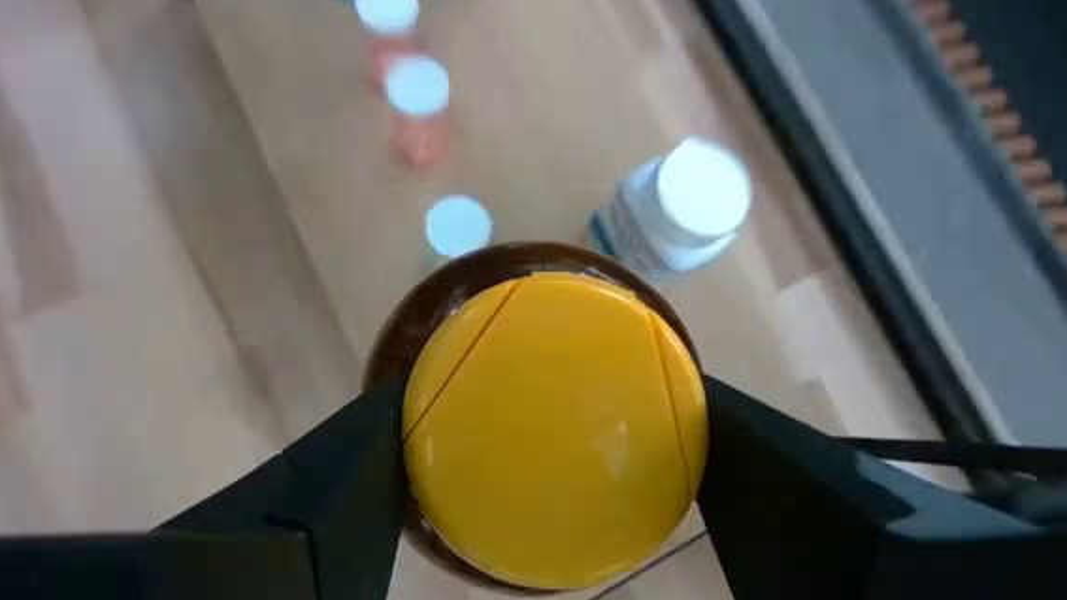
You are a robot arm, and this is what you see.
To stretch a string straight from the camera to one object, which needs the longer string, the yellow cap at (557, 395) or the pale blue-white cap at (457, 216)?
Answer: the pale blue-white cap
To make the yellow cap at (557, 395) as far from the camera as the pale blue-white cap at (457, 216), which way would the yellow cap at (557, 395) need to move, toward the camera or away from the camera?
Answer: away from the camera
